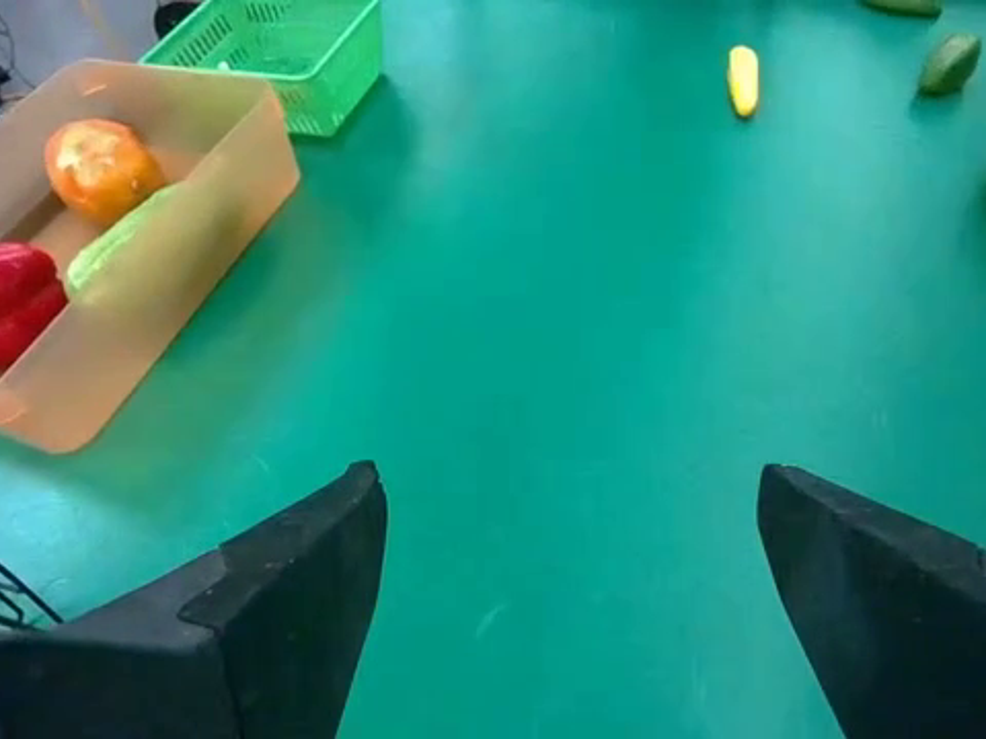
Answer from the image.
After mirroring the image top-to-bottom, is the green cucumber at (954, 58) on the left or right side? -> right
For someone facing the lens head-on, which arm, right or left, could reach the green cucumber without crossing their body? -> left
